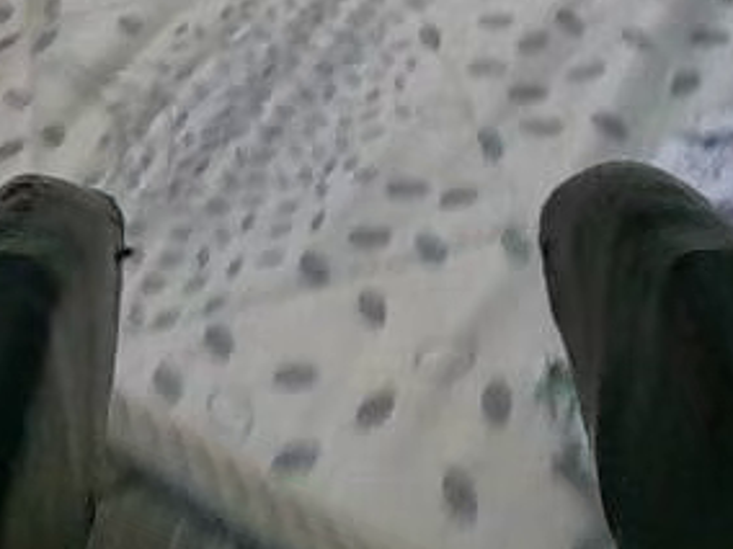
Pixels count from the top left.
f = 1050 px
The camera sees the spot at pixel (391, 421) at a depth of 19 centimeters.
The distance between the camera and the spot at pixel (179, 336) comes out to 21 centimeters.
The spot at pixel (556, 496) sits 18 centimeters from the camera.
The camera is separated from the spot at pixel (576, 498) by 18 centimeters.
Along the camera's viewing axis, the spot at pixel (432, 313) is 20 centimeters out.
